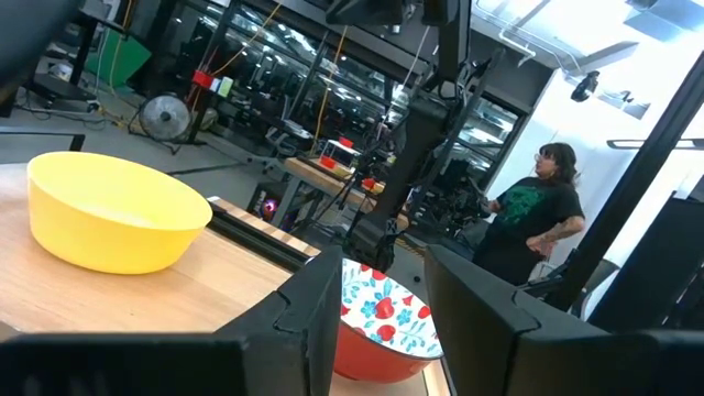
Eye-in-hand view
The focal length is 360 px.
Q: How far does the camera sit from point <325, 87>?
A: 421.3 centimetres
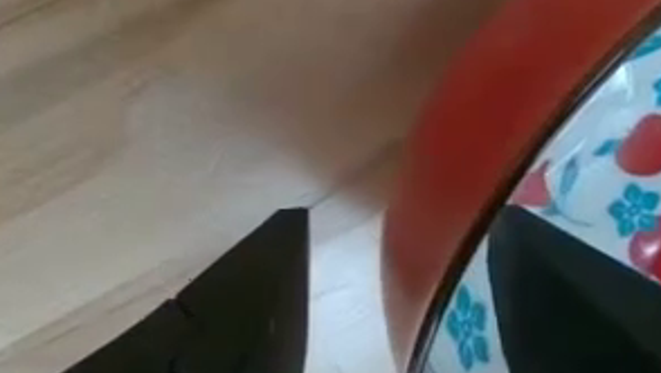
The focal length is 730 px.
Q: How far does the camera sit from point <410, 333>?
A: 9.2 centimetres
